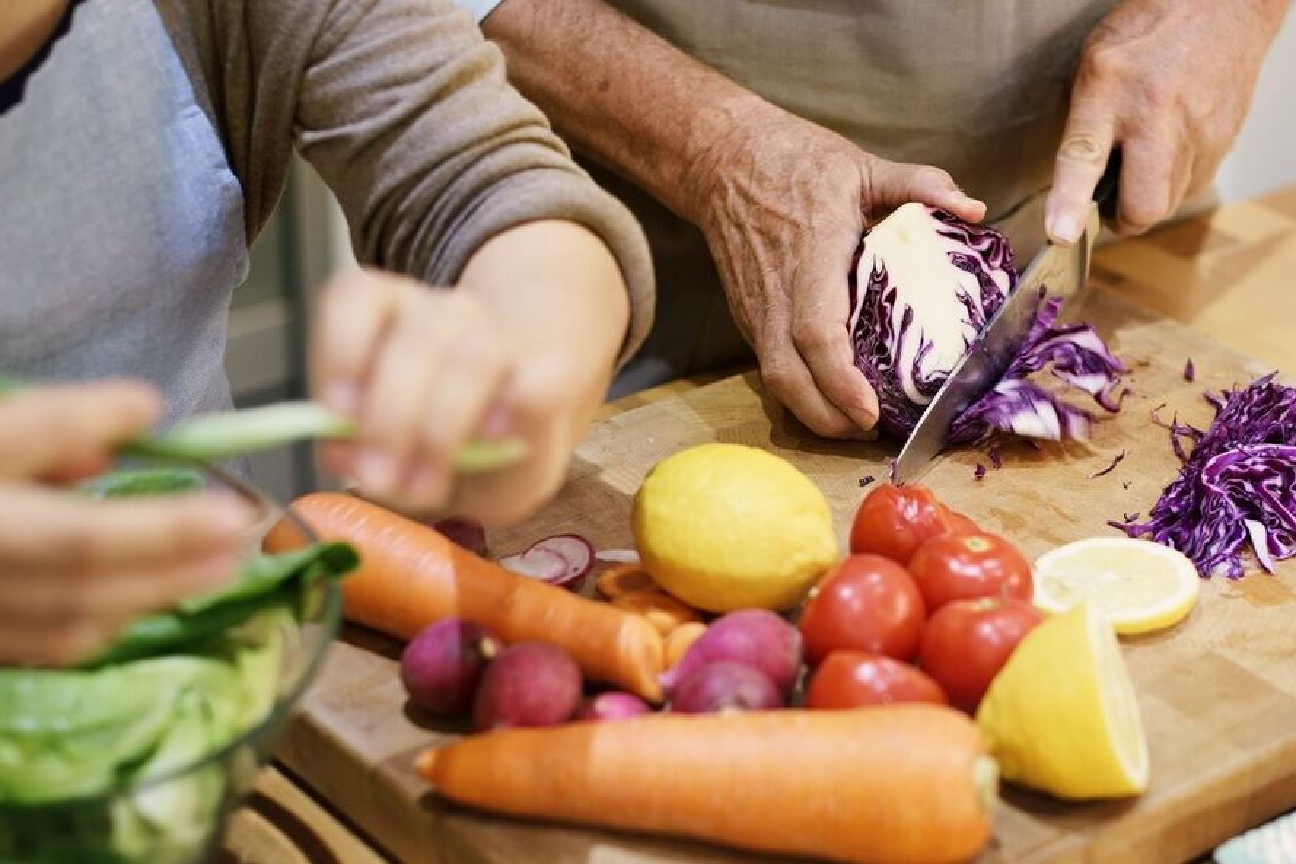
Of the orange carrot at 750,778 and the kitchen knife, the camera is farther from the kitchen knife.
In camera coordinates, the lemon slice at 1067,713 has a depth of 85.4 cm.
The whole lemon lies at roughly 94.4 cm from the camera.
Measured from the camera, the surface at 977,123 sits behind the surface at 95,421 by 61.2 cm.
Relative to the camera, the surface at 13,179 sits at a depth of 92.6 cm.
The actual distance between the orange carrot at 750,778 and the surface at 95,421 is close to 26.9 cm.
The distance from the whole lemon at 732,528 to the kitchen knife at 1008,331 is 27.9 cm.
